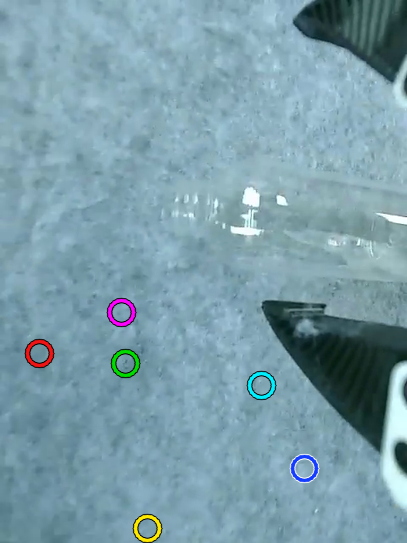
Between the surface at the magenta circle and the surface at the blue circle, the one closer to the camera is the surface at the magenta circle.
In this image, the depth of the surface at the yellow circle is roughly 14.8cm.
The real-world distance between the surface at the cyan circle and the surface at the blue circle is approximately 4.6cm.
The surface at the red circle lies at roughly 13.5cm from the camera.
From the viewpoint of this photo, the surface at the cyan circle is 16.7cm away.
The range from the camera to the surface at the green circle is 14.5cm.
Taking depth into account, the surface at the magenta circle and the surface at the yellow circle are 8.5cm apart.
